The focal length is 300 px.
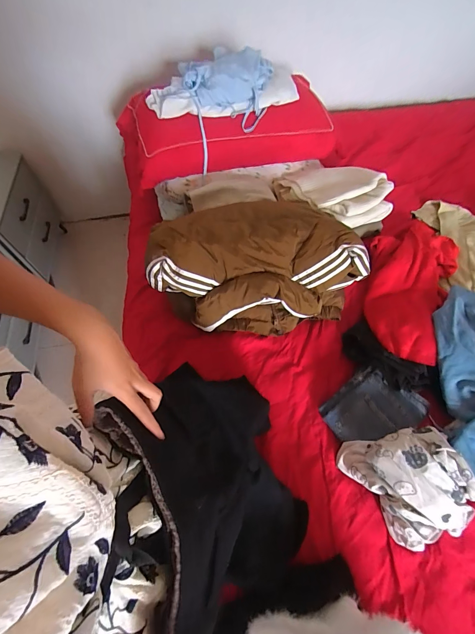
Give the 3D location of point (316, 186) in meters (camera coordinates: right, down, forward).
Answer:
(0.247, -0.406, 0.923)

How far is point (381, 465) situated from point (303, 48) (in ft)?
4.09

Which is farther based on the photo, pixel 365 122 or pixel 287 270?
pixel 365 122

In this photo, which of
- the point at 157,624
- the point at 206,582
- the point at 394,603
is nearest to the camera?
the point at 157,624

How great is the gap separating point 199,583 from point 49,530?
0.836 feet

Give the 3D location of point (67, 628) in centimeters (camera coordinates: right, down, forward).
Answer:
(-10.0, 18.4, 17.5)

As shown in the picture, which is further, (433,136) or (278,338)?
(433,136)

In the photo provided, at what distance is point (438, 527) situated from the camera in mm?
552

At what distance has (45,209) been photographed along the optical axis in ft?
4.81

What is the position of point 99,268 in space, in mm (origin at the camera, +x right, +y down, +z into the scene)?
(-839, -294, 1790)

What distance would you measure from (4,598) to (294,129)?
3.687 feet

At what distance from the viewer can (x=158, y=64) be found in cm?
106.8

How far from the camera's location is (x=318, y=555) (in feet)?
1.89

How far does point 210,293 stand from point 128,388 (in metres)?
0.38

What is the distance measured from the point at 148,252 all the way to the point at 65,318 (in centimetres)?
40.9

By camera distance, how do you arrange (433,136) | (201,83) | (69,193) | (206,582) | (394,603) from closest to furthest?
(206,582)
(394,603)
(201,83)
(433,136)
(69,193)

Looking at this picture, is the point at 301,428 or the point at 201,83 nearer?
the point at 301,428

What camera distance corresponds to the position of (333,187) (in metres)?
0.89

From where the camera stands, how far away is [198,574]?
0.34 metres

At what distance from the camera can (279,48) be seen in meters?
0.95

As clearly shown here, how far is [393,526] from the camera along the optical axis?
1.970 ft

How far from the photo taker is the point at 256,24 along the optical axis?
32.09 inches

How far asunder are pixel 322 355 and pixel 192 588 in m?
0.56
